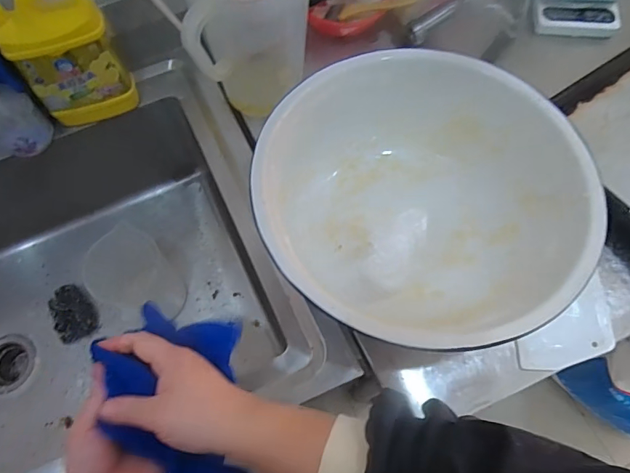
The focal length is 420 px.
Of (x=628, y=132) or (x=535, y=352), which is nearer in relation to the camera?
(x=535, y=352)

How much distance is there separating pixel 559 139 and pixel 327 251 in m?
0.319

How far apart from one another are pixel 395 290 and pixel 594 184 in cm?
25.7

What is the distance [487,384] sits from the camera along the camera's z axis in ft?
1.869

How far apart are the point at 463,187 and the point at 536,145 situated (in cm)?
10.7

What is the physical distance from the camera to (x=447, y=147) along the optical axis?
0.643m

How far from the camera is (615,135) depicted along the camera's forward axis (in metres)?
0.723

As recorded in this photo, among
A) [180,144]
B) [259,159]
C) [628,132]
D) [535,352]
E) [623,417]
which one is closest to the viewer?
[259,159]

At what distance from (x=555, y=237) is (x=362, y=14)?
0.507 meters

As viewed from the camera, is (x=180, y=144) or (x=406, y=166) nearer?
(x=406, y=166)

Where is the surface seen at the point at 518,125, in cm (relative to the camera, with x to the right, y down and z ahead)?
(26.3, -14.4, 58.4)

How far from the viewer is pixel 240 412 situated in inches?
11.93

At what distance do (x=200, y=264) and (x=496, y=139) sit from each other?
1.979ft

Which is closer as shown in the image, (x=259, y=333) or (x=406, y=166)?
(x=406, y=166)

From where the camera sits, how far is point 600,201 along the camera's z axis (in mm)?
513

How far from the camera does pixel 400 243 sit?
0.558m

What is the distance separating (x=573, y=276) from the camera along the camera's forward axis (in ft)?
1.588

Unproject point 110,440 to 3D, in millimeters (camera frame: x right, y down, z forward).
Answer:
(-159, 159, 311)

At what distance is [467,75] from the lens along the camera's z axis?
597mm

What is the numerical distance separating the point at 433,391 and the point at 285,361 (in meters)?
0.199

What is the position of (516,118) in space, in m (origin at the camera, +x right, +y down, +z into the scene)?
(0.260, -0.153, 0.584)

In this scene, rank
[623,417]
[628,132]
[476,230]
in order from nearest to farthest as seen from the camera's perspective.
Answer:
[476,230] → [628,132] → [623,417]

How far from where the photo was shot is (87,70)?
636 mm
